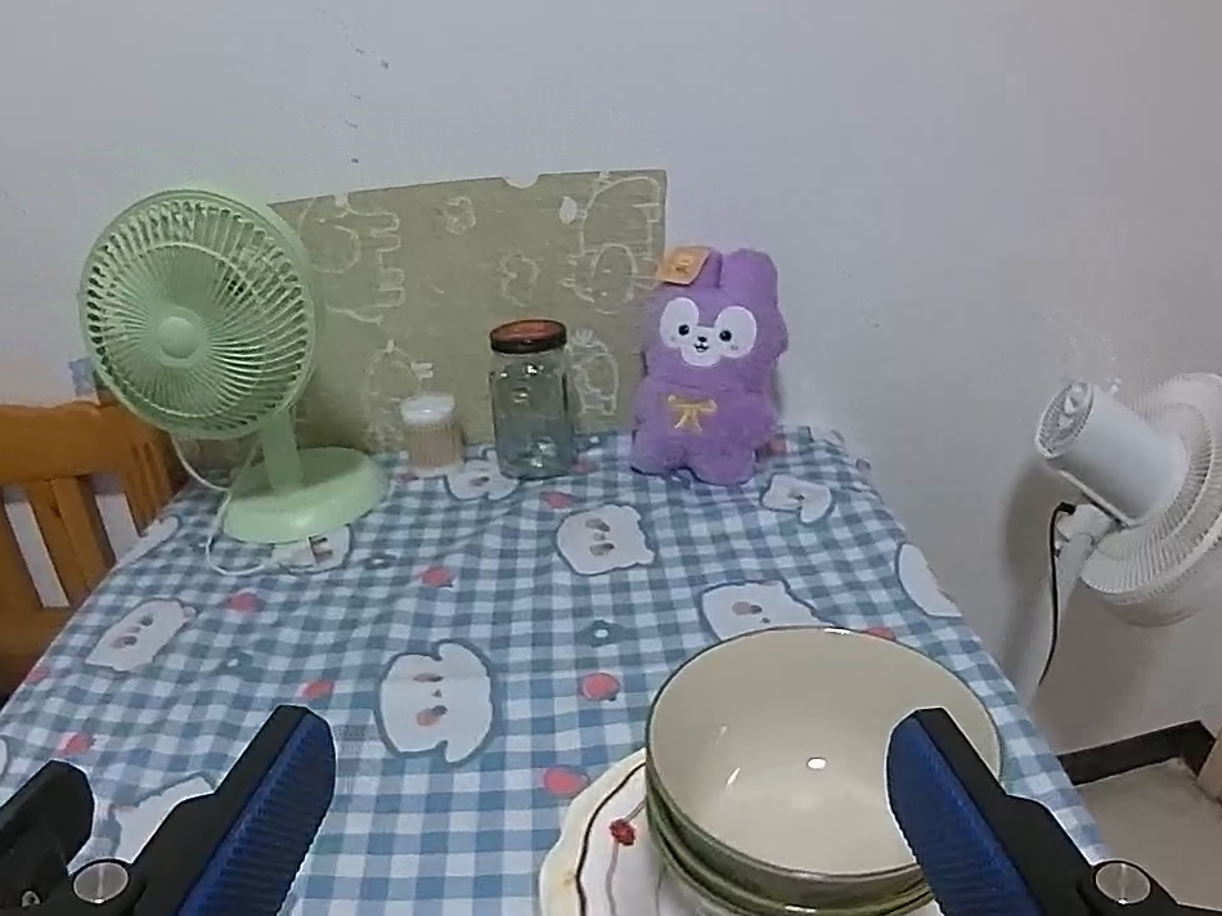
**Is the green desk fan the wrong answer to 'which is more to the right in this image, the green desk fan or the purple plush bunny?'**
Yes.

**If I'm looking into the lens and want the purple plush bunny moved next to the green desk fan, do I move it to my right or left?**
Right.

